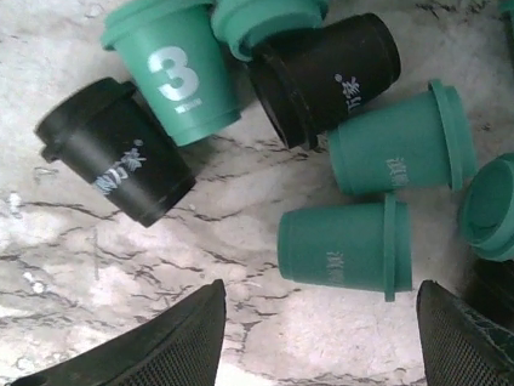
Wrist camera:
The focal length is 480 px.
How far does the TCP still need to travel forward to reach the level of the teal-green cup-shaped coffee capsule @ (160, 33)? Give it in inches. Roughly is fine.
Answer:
2
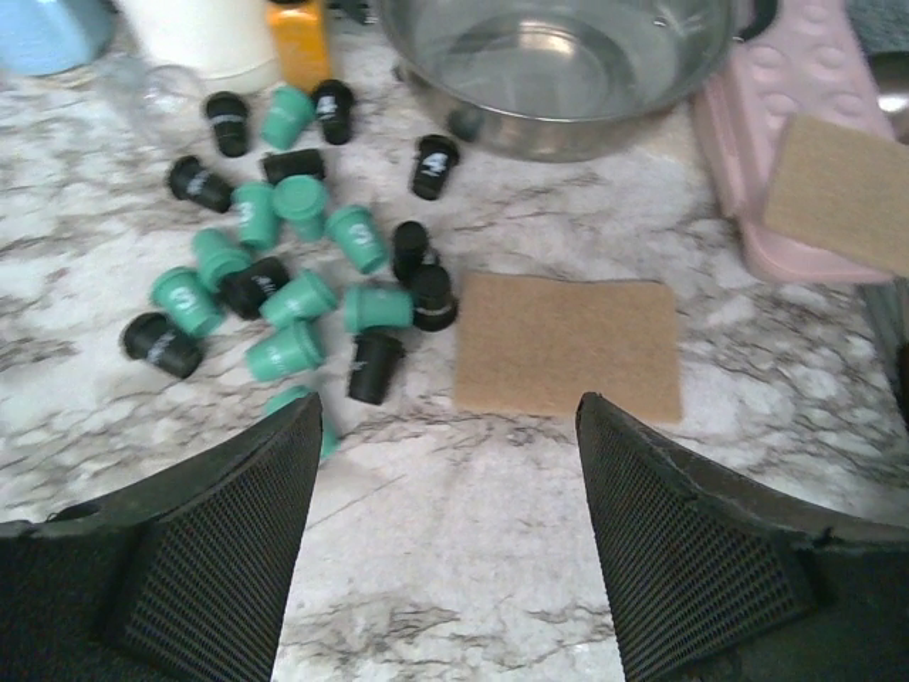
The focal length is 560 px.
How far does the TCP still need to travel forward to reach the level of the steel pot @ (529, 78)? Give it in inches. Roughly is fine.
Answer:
17
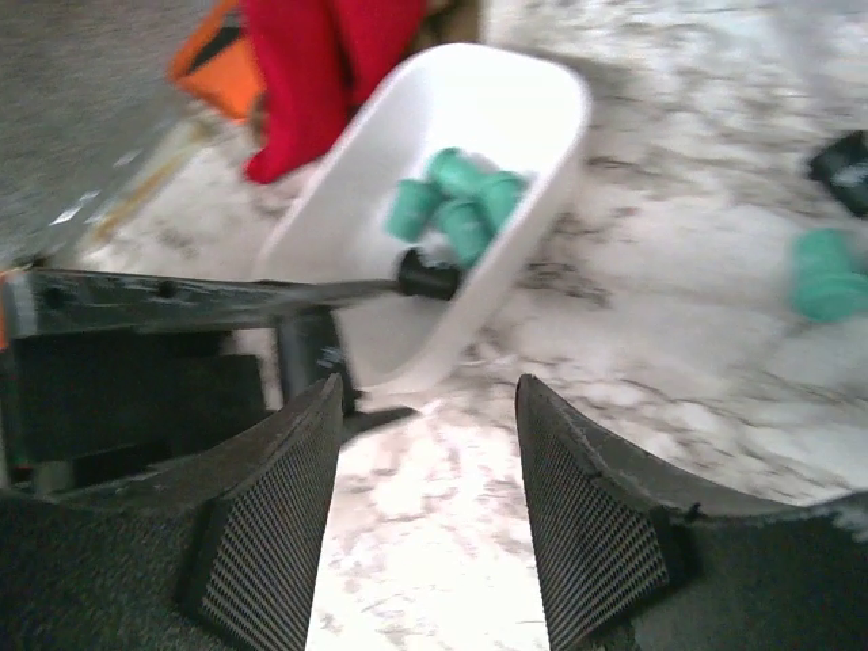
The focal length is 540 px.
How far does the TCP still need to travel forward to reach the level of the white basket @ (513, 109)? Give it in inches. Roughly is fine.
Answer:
12
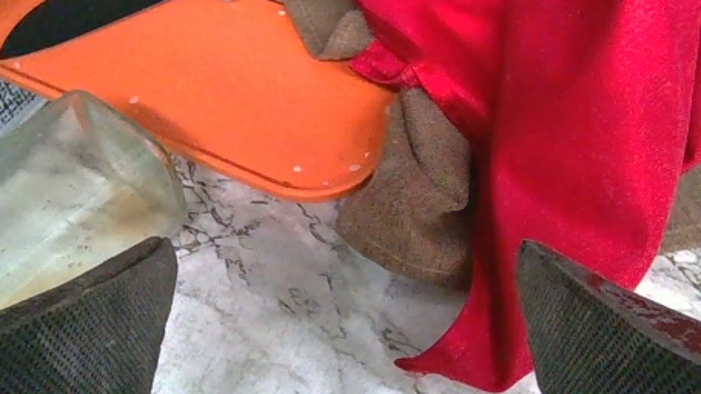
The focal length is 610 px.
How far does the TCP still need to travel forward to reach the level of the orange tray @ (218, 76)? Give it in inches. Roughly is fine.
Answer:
6
